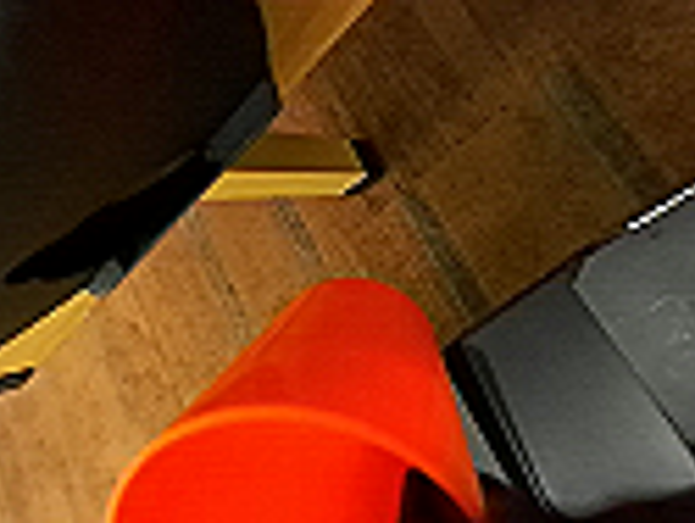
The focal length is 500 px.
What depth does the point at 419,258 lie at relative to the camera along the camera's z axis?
0.94m

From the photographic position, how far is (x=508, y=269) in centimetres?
83.0

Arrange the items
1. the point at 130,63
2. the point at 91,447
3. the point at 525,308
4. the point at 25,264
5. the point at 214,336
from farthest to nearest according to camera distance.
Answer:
1. the point at 91,447
2. the point at 214,336
3. the point at 525,308
4. the point at 25,264
5. the point at 130,63

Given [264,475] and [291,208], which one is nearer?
[264,475]

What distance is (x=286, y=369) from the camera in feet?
0.36

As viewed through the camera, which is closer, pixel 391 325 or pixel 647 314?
pixel 391 325

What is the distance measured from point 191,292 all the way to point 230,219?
0.29m

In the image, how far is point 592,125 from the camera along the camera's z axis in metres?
0.72

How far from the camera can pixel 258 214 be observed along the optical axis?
121.9 centimetres

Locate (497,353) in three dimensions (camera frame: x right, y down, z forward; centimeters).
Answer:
(18.4, 11.2, 60.6)

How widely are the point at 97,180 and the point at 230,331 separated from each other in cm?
126.5

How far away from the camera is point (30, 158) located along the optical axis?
112 millimetres

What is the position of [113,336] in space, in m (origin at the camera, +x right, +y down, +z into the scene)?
(-0.822, 0.266, 1.815)

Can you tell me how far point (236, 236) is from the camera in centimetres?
128.6

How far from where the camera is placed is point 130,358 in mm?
1755

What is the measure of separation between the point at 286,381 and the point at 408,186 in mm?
853

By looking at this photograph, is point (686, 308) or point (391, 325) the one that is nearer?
point (391, 325)

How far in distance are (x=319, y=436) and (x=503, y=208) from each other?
0.75 m

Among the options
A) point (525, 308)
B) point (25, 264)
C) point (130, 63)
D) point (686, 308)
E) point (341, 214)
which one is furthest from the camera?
point (341, 214)

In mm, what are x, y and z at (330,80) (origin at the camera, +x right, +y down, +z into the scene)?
(-33, -366, 1017)

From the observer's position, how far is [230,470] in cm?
12.5

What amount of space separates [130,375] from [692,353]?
68.32 inches

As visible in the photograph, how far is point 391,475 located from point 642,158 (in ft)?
2.33
